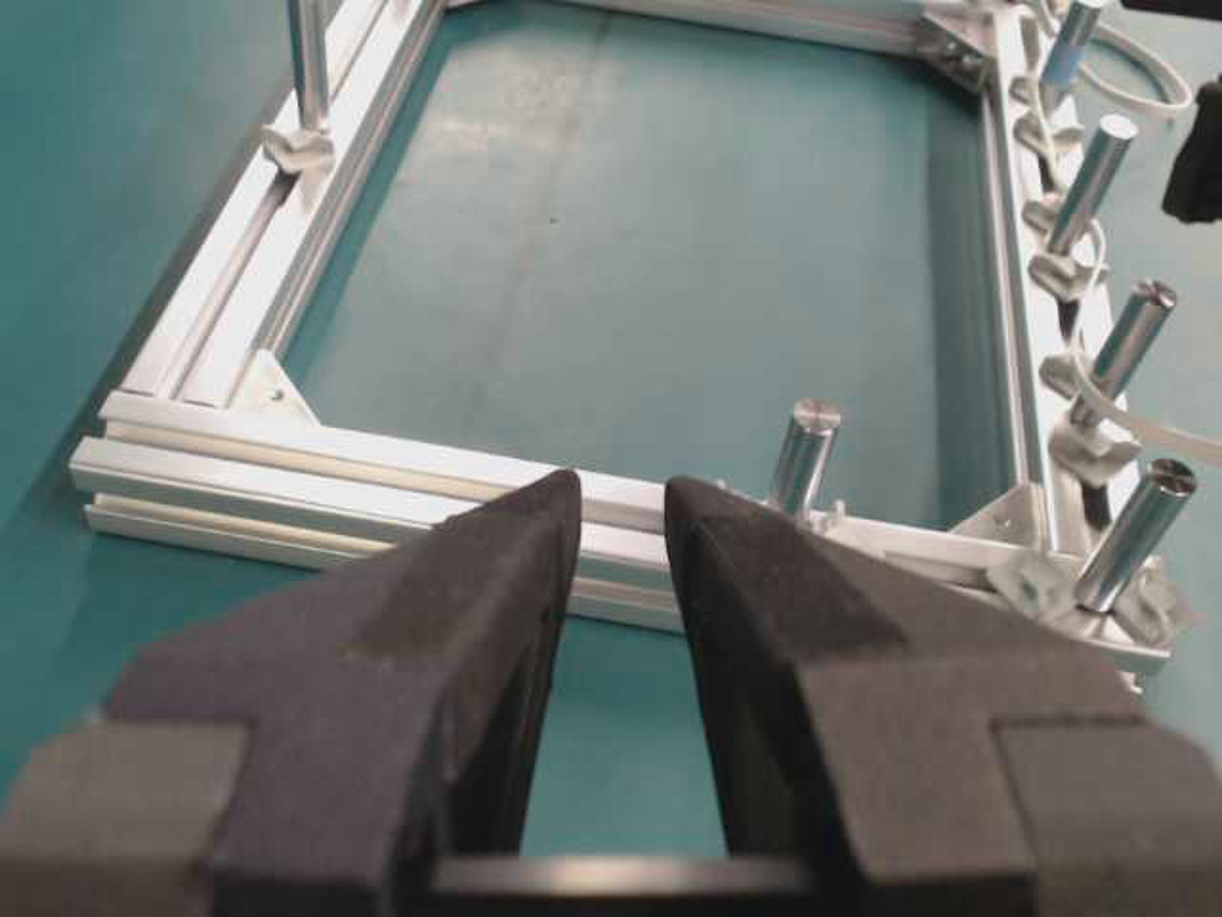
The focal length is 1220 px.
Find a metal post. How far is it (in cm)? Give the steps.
Position in the image: (1165, 488)
Edge pixels: (1114, 523), (1154, 549)
Size in the image = √((1154 - 1114)² + (549 - 523)²) = 48 px
Physical size ≈ 1.2 cm
Depth = focal length · physical size / size in the image = 1220 · 1.2 / 48 = 30.5 cm
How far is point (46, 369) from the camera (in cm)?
39.9
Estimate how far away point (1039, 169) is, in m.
0.479
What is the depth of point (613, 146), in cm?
50.5
